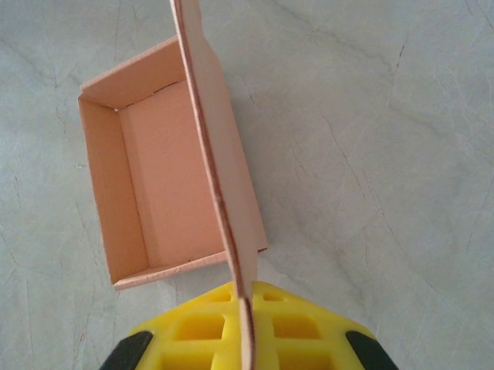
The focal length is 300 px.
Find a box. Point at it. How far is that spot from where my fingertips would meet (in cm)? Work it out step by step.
Where the fingertips would meet: pixel (248, 300), depth ≈ 9.3 cm
Box: pixel (175, 196), depth ≈ 23.7 cm
Forward = object depth - fingertip depth = 23.7 - 9.3 = 14.4 cm
Right of the fingertips ≈ -5.4 cm
Down from the fingertips ≈ -2.7 cm
Distance = √(forward² + right² + down²) = √(14.4² + (-5.4)² + (-2.7)²) = 15.6 cm
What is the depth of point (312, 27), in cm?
24.1
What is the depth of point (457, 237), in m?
0.195
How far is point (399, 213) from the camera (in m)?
0.205
